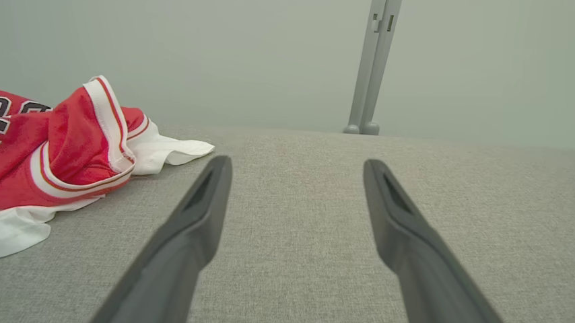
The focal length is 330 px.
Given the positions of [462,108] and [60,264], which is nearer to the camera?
[60,264]

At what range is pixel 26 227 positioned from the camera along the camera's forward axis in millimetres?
246

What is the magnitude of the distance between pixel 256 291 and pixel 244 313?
0.71 inches

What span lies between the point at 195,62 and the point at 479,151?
1.809ft

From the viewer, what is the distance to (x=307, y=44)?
68.6 cm

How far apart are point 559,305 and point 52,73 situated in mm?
868

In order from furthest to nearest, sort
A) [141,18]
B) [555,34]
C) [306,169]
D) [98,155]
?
[555,34] → [141,18] → [306,169] → [98,155]

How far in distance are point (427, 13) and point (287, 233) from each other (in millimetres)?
627

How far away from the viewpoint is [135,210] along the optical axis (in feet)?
0.94

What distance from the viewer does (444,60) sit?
742 millimetres

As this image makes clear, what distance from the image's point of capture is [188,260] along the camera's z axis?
7.2 centimetres

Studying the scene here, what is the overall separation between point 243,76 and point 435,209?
511mm

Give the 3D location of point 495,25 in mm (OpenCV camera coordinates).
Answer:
(461, -303, 709)

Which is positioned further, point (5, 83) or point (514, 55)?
point (514, 55)

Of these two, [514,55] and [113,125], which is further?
[514,55]

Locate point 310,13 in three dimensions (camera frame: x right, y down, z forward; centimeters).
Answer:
(4.8, -30.1, 65.3)

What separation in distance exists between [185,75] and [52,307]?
1.862 feet

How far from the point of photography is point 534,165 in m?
0.44

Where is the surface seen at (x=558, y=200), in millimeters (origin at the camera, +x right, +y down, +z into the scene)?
(305, 44, 363)

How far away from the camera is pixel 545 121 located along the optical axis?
0.85 metres

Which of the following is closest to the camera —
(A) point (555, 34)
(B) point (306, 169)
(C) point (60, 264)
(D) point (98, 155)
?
(C) point (60, 264)

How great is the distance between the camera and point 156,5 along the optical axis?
0.62m

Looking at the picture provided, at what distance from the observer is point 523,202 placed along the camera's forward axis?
0.35m
